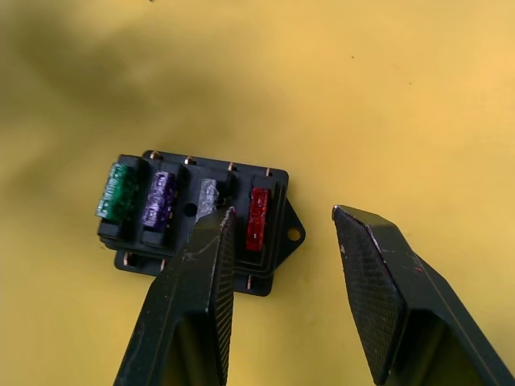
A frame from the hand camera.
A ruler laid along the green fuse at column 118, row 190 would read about 21 mm.
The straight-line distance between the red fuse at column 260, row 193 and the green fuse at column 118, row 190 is 53 mm.
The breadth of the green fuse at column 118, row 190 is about 10 mm.
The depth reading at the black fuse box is 121 mm.
